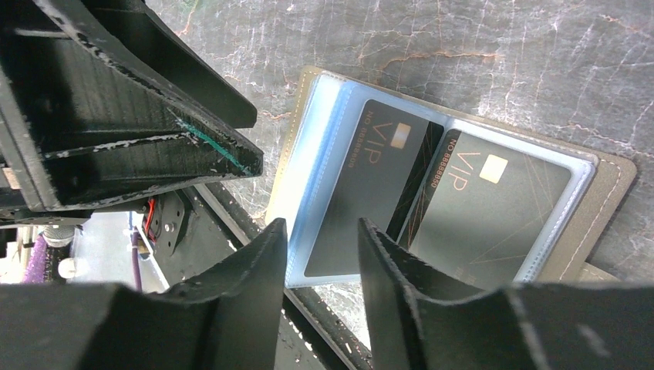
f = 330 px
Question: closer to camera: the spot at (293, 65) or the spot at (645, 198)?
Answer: The spot at (645, 198) is nearer.

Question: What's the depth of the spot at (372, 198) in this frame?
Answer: Maybe 15.3 centimetres.

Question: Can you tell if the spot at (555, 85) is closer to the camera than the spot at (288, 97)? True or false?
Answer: true

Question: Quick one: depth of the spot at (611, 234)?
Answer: Approximately 12.5 centimetres.

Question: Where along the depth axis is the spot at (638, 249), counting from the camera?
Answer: Roughly 12.0 centimetres.

